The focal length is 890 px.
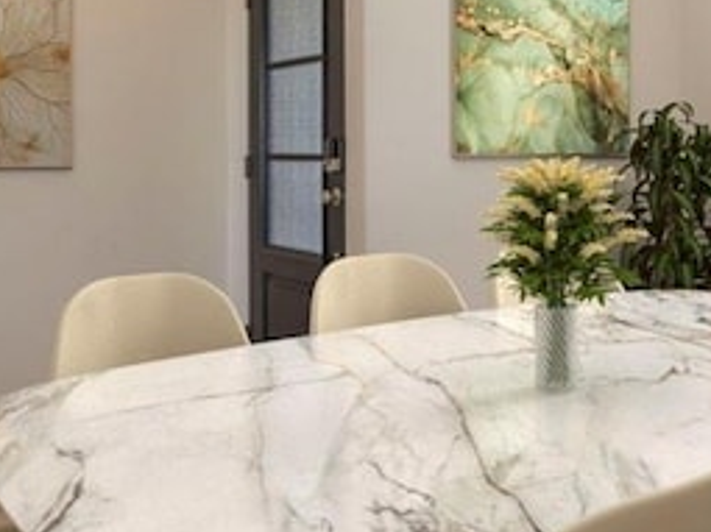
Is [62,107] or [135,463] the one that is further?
[62,107]

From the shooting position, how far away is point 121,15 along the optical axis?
13.8ft

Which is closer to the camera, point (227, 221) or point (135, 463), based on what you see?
point (135, 463)

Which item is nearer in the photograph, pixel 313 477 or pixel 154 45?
pixel 313 477

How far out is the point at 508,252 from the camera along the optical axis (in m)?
1.55

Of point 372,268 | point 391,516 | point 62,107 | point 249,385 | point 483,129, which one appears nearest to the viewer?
point 391,516

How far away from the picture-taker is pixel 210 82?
175 inches

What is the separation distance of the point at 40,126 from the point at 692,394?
10.9 feet

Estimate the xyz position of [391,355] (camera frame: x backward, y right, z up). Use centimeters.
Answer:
(-176, 8, -17)

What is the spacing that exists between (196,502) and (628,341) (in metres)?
1.06

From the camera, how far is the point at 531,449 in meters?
1.23

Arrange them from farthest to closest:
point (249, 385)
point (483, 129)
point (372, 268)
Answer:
1. point (483, 129)
2. point (372, 268)
3. point (249, 385)

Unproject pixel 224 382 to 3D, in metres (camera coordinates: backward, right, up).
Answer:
(-1.61, -0.21, -0.19)

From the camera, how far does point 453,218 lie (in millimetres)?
3341

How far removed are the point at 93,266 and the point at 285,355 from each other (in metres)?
2.68

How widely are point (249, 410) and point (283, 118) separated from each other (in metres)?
2.80

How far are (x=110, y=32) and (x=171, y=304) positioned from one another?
2.51 m

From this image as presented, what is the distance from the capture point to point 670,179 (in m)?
3.39

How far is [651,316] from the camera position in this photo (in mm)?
2071

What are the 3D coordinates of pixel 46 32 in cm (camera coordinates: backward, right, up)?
(-402, -129, 102)

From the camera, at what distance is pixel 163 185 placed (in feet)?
14.4

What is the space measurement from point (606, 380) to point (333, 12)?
2421mm

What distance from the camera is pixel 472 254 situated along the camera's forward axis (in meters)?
3.41
